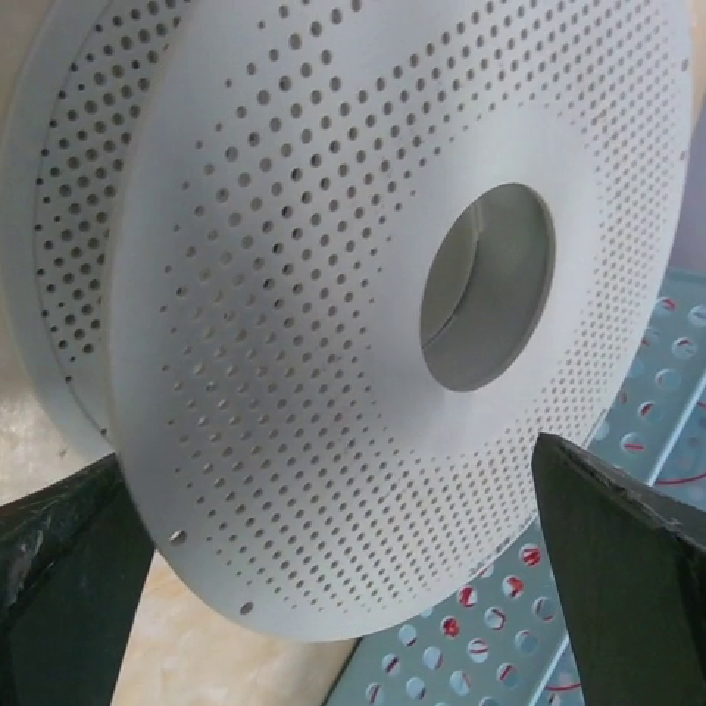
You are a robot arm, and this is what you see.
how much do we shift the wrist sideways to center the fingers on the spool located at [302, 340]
Left by 0.8 centimetres.
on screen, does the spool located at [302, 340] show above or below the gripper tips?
Above.
